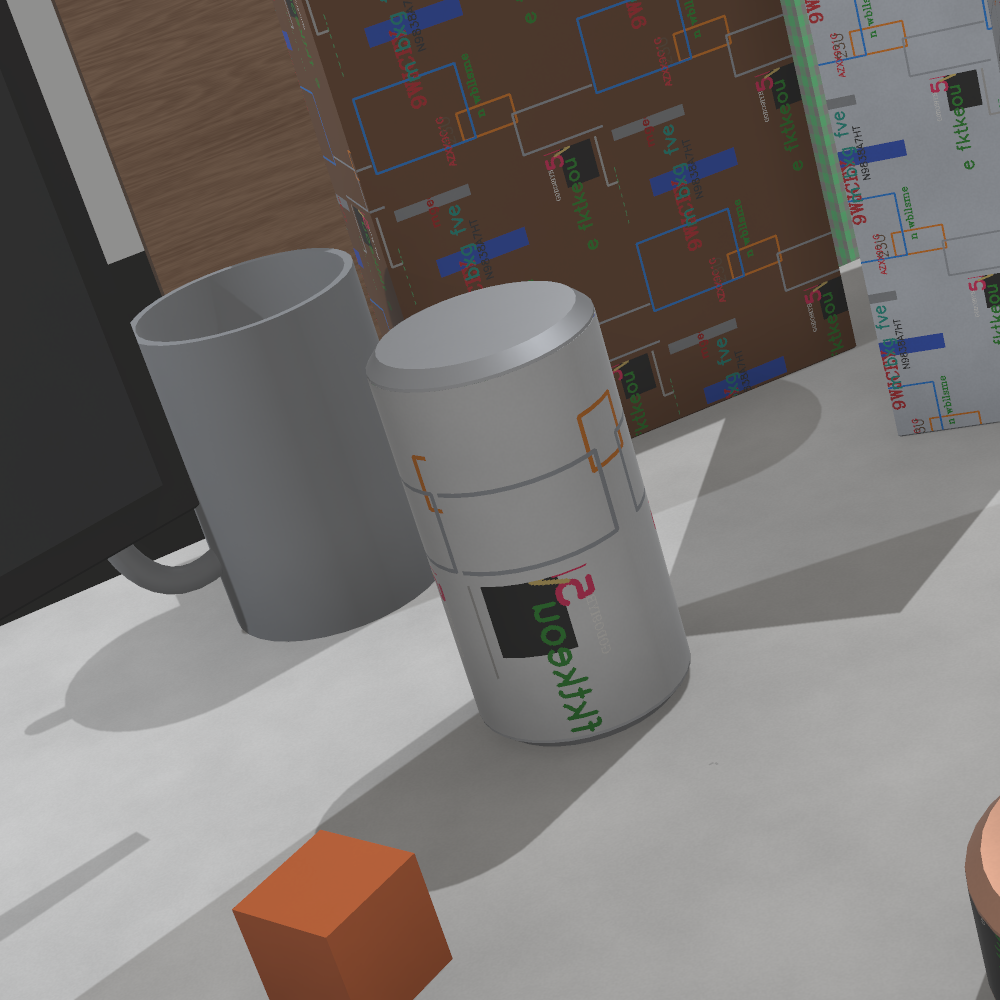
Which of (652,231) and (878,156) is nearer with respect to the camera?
(878,156)

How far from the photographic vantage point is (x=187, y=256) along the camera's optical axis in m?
2.513

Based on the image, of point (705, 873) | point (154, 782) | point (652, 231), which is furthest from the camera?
point (652, 231)

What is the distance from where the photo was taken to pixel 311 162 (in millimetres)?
2539

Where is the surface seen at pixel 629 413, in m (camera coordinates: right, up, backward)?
(0.050, 0.033, -0.745)

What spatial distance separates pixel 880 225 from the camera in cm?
65.0

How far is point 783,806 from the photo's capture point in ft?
1.665

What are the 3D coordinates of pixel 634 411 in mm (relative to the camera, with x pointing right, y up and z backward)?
(52, 34, -745)

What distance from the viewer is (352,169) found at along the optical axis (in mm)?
687

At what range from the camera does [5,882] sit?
0.583 m

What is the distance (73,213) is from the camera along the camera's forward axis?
53.2 centimetres

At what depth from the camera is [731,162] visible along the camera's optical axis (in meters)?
0.725

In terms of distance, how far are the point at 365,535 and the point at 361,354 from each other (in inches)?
2.42

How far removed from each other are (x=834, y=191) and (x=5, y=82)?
1.933 meters

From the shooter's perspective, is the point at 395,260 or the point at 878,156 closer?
the point at 878,156

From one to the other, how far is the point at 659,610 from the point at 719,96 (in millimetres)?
242

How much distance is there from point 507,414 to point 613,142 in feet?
0.734
